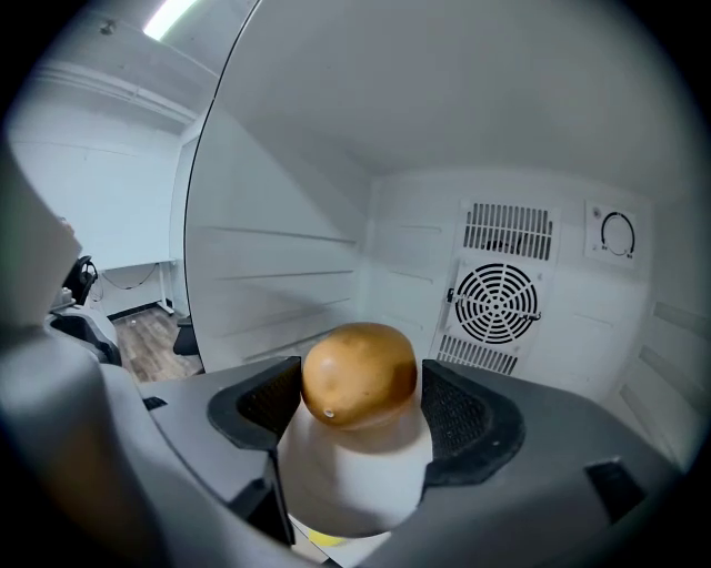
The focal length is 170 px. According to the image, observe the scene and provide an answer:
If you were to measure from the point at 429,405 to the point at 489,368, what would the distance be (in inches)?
4.62

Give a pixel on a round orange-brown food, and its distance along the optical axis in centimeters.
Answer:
[359, 375], 7.4 centimeters

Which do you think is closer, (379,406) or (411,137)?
(379,406)

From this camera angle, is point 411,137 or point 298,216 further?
point 298,216

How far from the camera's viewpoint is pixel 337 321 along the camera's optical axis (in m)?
0.226

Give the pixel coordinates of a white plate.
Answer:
[357, 476]

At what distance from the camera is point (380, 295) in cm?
22.1

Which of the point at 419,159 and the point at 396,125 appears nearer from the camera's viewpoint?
the point at 396,125

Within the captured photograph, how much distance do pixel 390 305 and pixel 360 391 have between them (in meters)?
0.148

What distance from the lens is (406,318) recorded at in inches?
7.86

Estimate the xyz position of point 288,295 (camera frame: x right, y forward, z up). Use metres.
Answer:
(-0.071, 0.166, -0.016)

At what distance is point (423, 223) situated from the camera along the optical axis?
17.4cm

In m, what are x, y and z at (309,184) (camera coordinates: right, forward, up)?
(-0.048, 0.154, 0.098)

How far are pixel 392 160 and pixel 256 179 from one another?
0.438ft

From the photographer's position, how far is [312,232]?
173mm

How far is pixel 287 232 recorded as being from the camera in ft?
0.497

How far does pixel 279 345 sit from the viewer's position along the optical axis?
0.165 meters

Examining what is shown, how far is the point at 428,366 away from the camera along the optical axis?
0.257 ft

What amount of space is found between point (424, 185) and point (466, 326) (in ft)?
0.514
